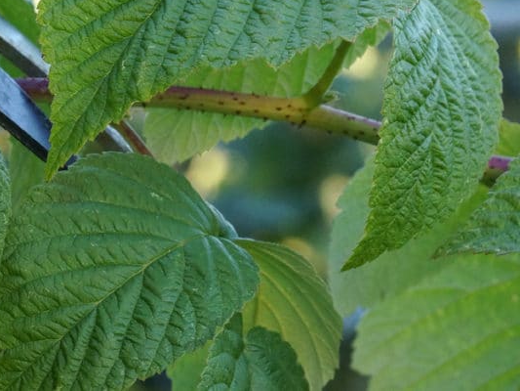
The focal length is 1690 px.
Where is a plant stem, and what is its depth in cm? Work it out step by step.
Location: (265, 109)
Edges: (21, 78), (509, 157)
Size in the image = sqrt((509 - 21)^2 + (157 - 78)^2) = 494 px
Real size ≈ 11.4 cm
Distance from the camera = focal length * real size / size in the image = 1690 * 11.4 / 494 = 39.0 cm
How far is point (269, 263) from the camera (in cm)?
38.8
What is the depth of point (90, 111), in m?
0.33
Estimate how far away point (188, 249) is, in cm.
35.9
